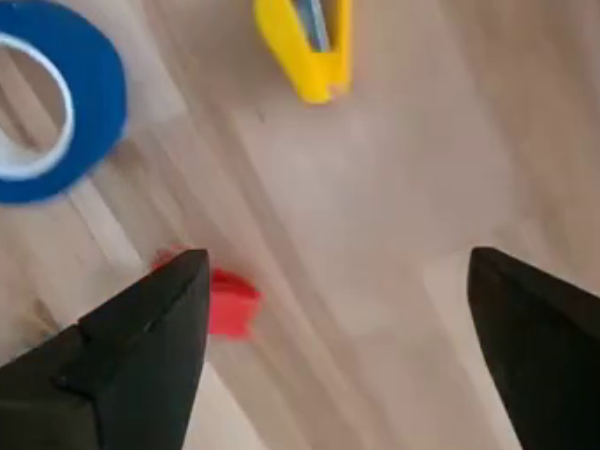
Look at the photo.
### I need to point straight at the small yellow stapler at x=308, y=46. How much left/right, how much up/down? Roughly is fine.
1 centimetre left and 3 centimetres up

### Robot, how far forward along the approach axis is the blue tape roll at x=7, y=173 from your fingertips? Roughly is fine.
Roughly 7 centimetres

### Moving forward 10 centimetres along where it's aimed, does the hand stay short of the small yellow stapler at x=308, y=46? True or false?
False

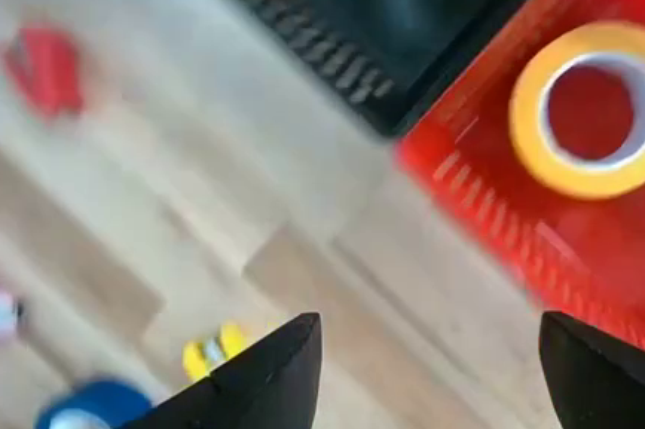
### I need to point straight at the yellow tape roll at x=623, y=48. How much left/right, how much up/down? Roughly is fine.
7 centimetres right and 6 centimetres up

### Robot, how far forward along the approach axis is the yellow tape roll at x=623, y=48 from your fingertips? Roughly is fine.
Roughly 8 centimetres

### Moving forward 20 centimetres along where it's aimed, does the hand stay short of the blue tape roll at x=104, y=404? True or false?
False

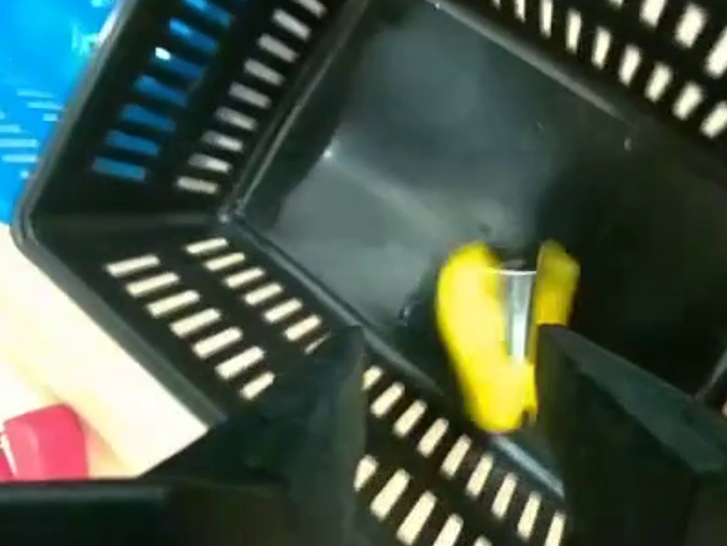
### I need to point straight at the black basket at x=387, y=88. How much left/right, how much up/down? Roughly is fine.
1 centimetre left and 4 centimetres up

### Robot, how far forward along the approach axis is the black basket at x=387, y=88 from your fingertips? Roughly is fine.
Roughly 7 centimetres

